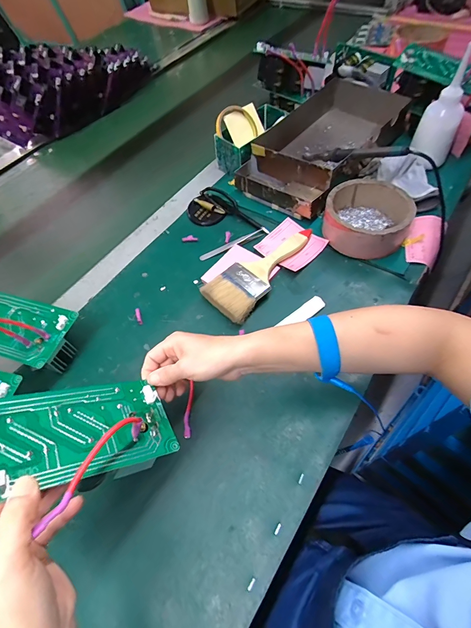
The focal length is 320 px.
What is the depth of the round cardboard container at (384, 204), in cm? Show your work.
Edge pixels: (323, 217), (414, 217)
Physical size across the line of sight: about 14.2 cm
Apparent size = 414 - 323 = 91 px
Distance from the camera = focal length * physical size / apparent size = 320 * 14.2 / 91 = 49.9 cm
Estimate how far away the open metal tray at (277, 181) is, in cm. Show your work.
Edge pixels: (236, 170), (325, 202)
Physical size across the line of sight: about 15.9 cm
Apparent size = sqrt((325 - 236)^2 + (202 - 170)^2) = 95 px
Distance from the camera = focal length * physical size / apparent size = 320 * 15.9 / 95 = 53.6 cm
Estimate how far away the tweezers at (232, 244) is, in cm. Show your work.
Edge pixels: (199, 260), (266, 229)
Physical size across the line of sight: about 11.9 cm
Apparent size = sqrt((266 - 199)^2 + (260 - 229)^2) = 74 px
Distance from the camera = focal length * physical size / apparent size = 320 * 11.9 / 74 = 51.5 cm
